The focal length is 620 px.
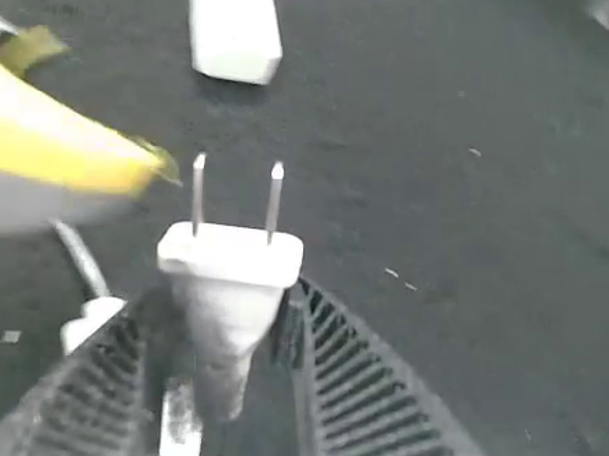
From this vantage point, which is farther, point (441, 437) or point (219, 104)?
point (219, 104)

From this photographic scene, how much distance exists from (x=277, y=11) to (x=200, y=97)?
0.070 meters

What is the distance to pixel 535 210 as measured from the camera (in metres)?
0.287

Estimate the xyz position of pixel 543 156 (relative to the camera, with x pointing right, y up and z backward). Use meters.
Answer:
(0.115, 0.035, -0.307)

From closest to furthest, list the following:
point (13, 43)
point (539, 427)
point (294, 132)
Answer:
point (13, 43) < point (539, 427) < point (294, 132)

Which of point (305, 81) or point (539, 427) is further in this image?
point (305, 81)

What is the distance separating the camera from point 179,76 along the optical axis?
249 millimetres

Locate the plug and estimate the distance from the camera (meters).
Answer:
[229, 272], 0.106 meters

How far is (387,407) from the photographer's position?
0.305 ft

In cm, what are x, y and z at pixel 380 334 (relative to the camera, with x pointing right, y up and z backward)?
(2.7, -3.8, -22.7)

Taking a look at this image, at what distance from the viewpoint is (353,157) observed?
0.263 m

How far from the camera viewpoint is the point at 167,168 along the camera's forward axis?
22.7 cm

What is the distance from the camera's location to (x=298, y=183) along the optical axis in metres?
0.246

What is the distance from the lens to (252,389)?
0.201 m

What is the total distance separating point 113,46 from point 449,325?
0.170m

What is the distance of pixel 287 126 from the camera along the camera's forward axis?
25.8 centimetres

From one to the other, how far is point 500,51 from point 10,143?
30.4cm

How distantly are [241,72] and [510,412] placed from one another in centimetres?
16.5
